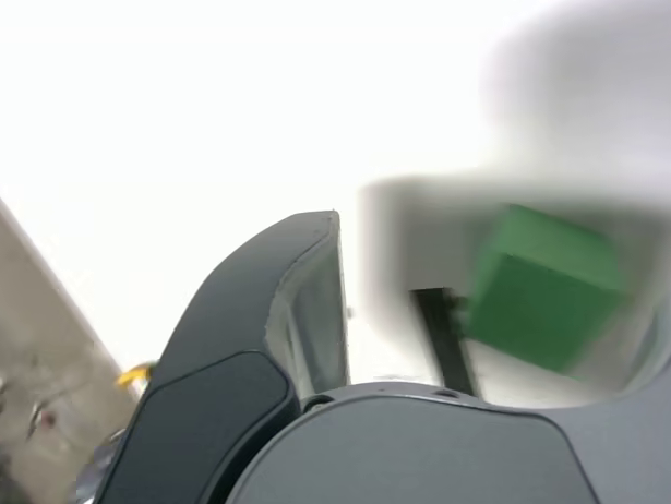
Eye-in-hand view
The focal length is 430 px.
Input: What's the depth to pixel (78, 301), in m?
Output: 0.333m.
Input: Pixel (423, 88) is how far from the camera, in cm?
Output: 15.8cm.
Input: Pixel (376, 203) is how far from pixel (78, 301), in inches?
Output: 10.7in.
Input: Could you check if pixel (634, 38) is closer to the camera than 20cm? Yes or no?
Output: Yes.
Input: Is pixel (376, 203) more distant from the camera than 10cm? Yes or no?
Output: Yes.
